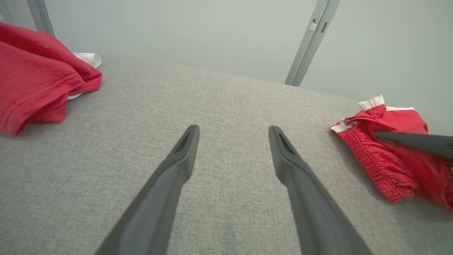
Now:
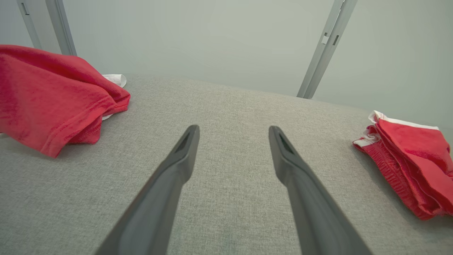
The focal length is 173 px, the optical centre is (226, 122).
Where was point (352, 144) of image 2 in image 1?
[329, 129]
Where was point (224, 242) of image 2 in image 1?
[187, 221]
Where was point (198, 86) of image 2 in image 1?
[178, 69]
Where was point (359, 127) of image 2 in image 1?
[338, 113]
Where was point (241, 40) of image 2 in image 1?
[228, 24]
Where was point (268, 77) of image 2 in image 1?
[256, 64]
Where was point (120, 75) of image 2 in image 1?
[93, 54]
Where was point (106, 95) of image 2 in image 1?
[73, 73]
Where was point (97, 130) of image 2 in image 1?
[63, 108]
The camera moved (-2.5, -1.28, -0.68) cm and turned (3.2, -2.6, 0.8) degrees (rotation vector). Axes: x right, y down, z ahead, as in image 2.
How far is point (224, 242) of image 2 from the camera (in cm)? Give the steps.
In image 1: (187, 221)
Lens distortion: small
Corrected for the turn = (187, 221) rotated by (-3.2, 2.6, -0.8) degrees = (195, 234)
Shift in x = 195 - 224 = -29 px
Pixels from centre = 195 - 226 = -31 px
Depth = (focal length * move right - pixels from centre * move ahead) / shift = (173 * (-2.5) - (-31) * (-0.68)) / (-29) = (-432.5 - 21.08) / (-29) = -453.58 / (-29) = 15.6 cm
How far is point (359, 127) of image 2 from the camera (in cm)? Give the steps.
In image 1: (338, 113)
Lens distortion: small
Corrected for the turn = (338, 113) rotated by (-3.2, 2.6, -0.8) degrees = (349, 121)
Shift in x = 349 - 359 = -10 px
Pixels from centre = 349 - 226 = 123 px
Depth = (focal length * move right - pixels from centre * move ahead) / shift = (173 * (-2.5) - 123 * (-0.68)) / (-10) = (-432.5 - (-83.64)) / (-10) = -348.86 / (-10) = 34.9 cm
